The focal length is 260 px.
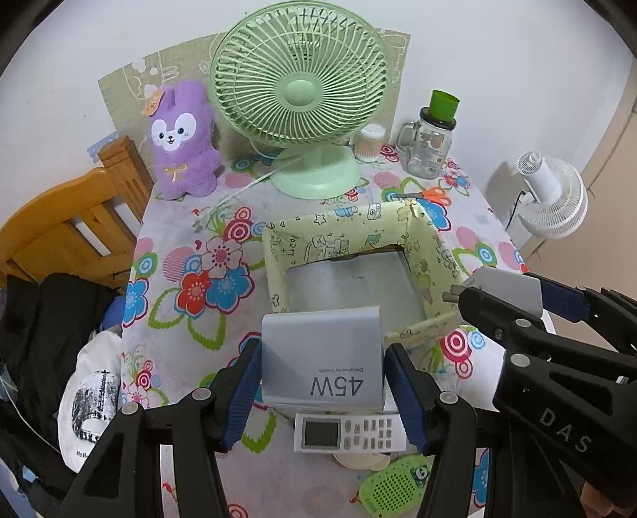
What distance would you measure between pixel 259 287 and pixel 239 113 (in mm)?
234

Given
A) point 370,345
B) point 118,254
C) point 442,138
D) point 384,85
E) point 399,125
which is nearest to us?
point 370,345

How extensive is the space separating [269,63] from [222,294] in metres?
0.297

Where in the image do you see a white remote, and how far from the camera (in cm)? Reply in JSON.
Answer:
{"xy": [348, 432], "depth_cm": 21.8}

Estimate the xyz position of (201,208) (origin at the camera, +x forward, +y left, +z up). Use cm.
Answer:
(43.3, 21.5, 9.7)

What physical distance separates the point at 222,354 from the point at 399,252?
0.287 meters

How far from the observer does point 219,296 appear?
0.335 meters

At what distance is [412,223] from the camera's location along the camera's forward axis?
1.037ft

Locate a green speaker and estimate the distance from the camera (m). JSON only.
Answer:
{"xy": [394, 491], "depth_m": 0.190}

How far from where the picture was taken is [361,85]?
9.26 inches

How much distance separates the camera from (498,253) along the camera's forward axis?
388 millimetres

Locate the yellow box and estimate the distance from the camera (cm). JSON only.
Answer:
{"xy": [425, 255], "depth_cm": 29.8}

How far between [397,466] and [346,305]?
21.5 cm

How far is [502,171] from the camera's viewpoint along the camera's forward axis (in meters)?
0.700

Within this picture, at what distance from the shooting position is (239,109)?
25.9 cm

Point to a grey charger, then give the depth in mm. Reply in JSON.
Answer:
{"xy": [321, 359], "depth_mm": 102}

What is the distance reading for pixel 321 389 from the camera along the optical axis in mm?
98

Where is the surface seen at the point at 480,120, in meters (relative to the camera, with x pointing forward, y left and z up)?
(0.523, -0.436, 0.391)

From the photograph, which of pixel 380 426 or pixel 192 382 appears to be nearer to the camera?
pixel 380 426

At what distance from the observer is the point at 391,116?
1.647ft

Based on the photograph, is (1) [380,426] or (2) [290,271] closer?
(1) [380,426]
